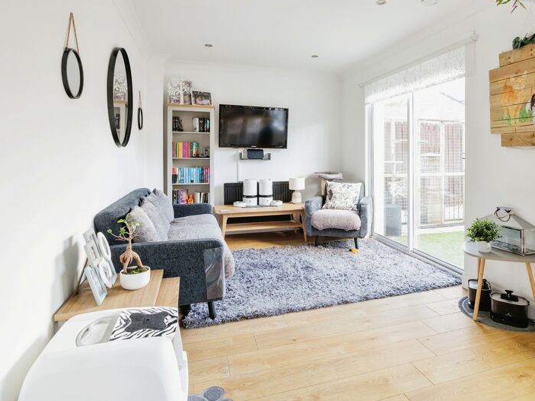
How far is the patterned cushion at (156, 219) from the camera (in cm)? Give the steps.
Opposite edges: (145, 198), (167, 238)
Actual size: about 36.6 cm
Size in the image = sqrt((167 - 145)^2 + (238 - 198)^2) = 46 px
Focal length: about 350 px
Distance from the camera = focal length * actual size / size in the image = 350 * 36.6 / 46 = 278.5 cm
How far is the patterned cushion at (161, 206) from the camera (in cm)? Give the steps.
Opposite edges: (152, 191), (174, 216)
Actual size: about 35.0 cm
Size in the image = sqrt((174 - 152)^2 + (216 - 191)^2) = 33 px
Distance from the camera = focal length * actual size / size in the image = 350 * 35.0 / 33 = 371.2 cm
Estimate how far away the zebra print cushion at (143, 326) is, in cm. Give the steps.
Opposite edges: (113, 325), (178, 320)
Actual size: about 26.3 cm
Size in the image = sqrt((178 - 113)^2 + (325 - 320)^2) = 65 px
Distance from the camera = focal length * actual size / size in the image = 350 * 26.3 / 65 = 141.6 cm
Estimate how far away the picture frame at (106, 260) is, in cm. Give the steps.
Opposite edges: (97, 233), (111, 287)
Actual size: about 31.6 cm
Size in the image = sqrt((111 - 97)^2 + (287 - 233)^2) = 56 px
Distance from the camera = focal length * actual size / size in the image = 350 * 31.6 / 56 = 197.5 cm
